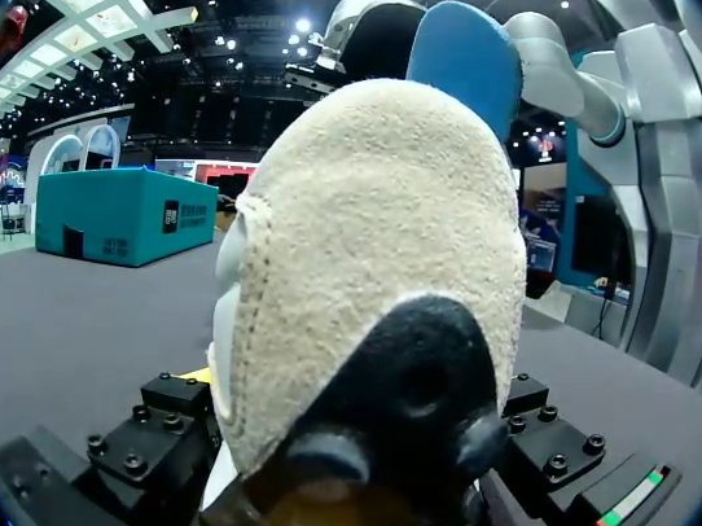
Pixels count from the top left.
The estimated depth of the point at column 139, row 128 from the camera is 407cm.
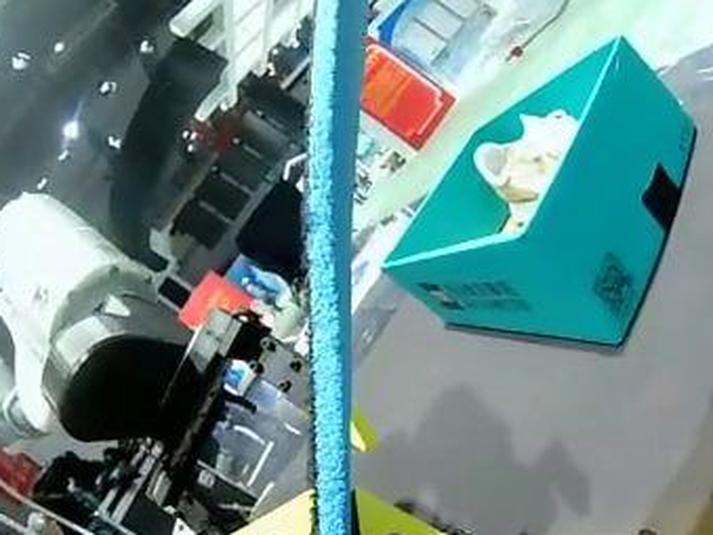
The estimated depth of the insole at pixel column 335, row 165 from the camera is 8cm.
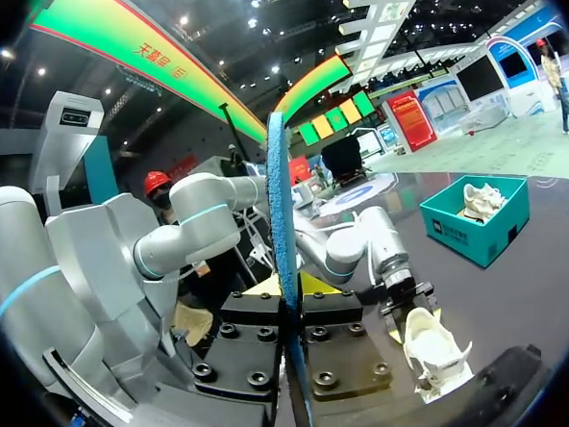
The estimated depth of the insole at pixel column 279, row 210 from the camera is 9cm.
